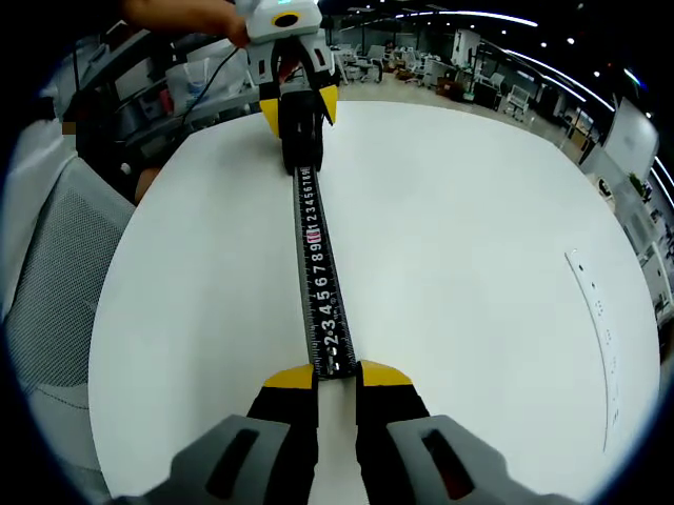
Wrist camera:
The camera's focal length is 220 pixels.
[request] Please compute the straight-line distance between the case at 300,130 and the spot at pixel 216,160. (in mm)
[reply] about 168 mm
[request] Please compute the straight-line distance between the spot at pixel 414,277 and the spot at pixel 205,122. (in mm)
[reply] about 1606 mm
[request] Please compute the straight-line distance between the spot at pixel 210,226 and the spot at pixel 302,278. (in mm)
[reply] about 125 mm
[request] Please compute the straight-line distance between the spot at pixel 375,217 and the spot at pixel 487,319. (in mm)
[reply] about 130 mm
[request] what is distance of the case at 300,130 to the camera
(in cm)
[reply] about 19.4 cm
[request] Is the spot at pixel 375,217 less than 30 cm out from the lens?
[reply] yes
